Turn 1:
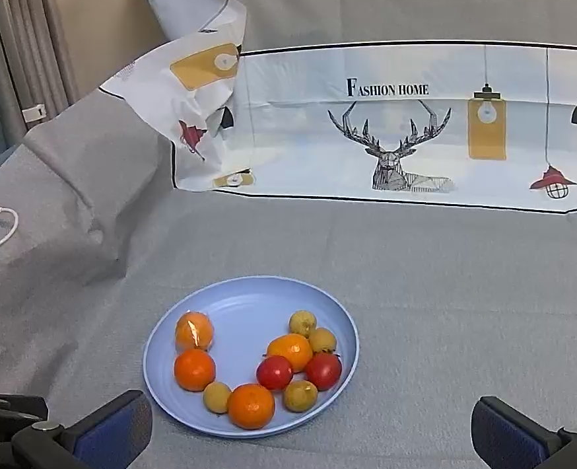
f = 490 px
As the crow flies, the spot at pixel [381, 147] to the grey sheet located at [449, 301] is 13.9 inches.
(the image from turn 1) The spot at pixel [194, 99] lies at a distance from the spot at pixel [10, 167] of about 13.1 inches.
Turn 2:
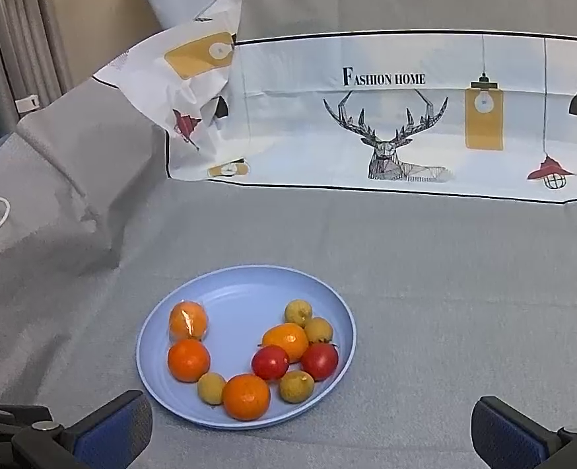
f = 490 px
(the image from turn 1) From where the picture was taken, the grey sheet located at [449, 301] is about 19.3 inches away.
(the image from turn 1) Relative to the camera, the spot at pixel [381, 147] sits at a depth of 30.4 inches.
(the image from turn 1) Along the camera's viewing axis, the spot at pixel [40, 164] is 19.6 inches out.
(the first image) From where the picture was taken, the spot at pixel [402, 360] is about 17.0 inches away.
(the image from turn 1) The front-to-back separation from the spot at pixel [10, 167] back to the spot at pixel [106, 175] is 3.0 inches.
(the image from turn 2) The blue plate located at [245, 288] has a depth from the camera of 19.7 inches.
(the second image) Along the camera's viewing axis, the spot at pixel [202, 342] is 17.7 inches out.
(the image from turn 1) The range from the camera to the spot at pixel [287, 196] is 27.6 inches.
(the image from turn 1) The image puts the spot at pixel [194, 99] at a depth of 29.0 inches.
